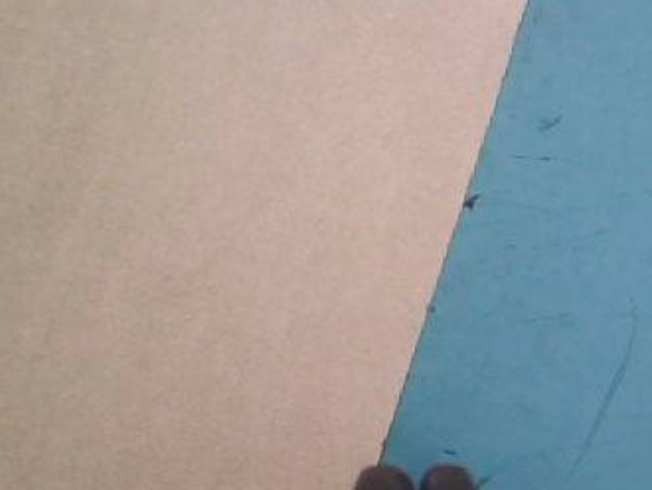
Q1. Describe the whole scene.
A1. A plain, flat tan surface covers most of the view, meeting a scuffed blue surface along a straight slanted edge. Two dark, rounded gripper tips poke in at the bottom.

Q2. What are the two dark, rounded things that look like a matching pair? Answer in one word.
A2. Fingertips

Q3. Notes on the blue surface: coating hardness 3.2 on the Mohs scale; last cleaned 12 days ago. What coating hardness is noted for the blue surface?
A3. 3.2 on the Mohs scale

Q4. How far are the point at (151, 8) and the spot near (72, 149) from each other? (Unit: millimetres)
A4. 47

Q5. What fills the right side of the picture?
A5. It is a flat blue surface with dark scuffs and scratches.

Q6. 400mm — is the spot near (72, 149) closer than that to the camera?
A6. yep

